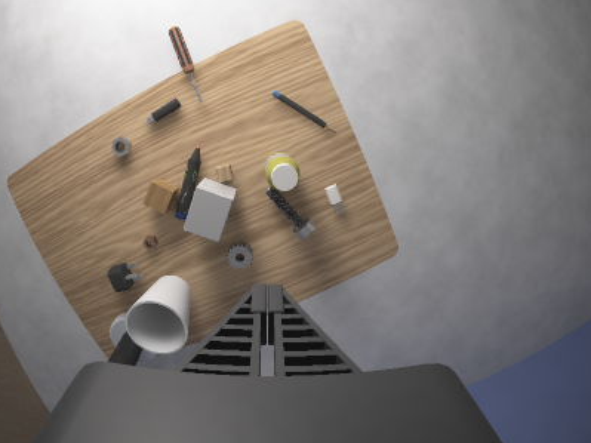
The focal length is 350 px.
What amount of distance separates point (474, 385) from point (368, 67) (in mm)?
691

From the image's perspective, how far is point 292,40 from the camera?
1.420 feet

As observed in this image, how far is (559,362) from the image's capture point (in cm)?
61.1

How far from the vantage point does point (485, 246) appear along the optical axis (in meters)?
0.56

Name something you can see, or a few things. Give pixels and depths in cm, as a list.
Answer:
- plug (335,197): 48.8 cm
- bolt (289,212): 47.8 cm
- marker (188,185): 45.6 cm
- gear (237,260): 49.7 cm
- cube (160,196): 44.0 cm
- bottle (282,172): 38.7 cm

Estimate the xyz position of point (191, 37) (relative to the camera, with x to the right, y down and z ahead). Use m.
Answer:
(-0.143, -0.251, 0.416)

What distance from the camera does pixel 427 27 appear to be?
0.45m

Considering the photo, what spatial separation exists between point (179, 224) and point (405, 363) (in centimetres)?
47.9

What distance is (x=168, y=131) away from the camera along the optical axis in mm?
449

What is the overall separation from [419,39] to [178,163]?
0.40 m

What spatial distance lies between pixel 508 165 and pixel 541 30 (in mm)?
271

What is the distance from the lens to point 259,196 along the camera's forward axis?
0.49 meters

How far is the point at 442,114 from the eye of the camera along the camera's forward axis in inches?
19.16

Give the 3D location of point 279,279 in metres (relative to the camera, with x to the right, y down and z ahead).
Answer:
(-0.024, 0.089, 0.528)

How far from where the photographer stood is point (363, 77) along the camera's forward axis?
1.505ft
